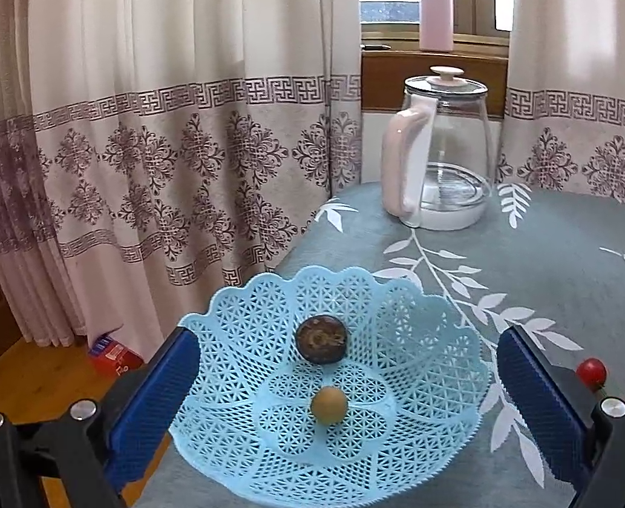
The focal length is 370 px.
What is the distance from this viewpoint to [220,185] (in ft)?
2.416

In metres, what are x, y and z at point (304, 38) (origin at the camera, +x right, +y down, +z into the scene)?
(-0.020, -0.369, 0.567)

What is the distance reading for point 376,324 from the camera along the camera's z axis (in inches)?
12.13

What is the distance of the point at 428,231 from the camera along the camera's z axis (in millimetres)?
474

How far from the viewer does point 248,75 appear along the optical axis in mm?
627

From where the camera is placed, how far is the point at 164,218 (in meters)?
0.778

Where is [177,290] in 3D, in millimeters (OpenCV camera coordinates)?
(-332, 94, 874)

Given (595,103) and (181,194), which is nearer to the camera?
(595,103)

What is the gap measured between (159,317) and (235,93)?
0.716 metres

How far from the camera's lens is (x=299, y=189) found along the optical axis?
2.321 feet

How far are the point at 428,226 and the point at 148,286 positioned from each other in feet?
2.739

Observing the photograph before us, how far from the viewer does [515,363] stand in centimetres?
9.4

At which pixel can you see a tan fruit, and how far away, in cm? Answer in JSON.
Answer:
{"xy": [330, 404], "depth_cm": 23.4}

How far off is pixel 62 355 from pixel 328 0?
1.530 meters

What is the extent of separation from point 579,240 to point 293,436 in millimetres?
438

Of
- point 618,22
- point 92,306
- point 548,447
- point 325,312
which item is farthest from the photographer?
point 92,306

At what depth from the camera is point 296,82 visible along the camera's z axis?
60.8 cm

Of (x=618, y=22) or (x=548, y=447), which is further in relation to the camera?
(x=618, y=22)

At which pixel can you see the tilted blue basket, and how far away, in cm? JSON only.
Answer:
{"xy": [410, 315], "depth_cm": 29.3}
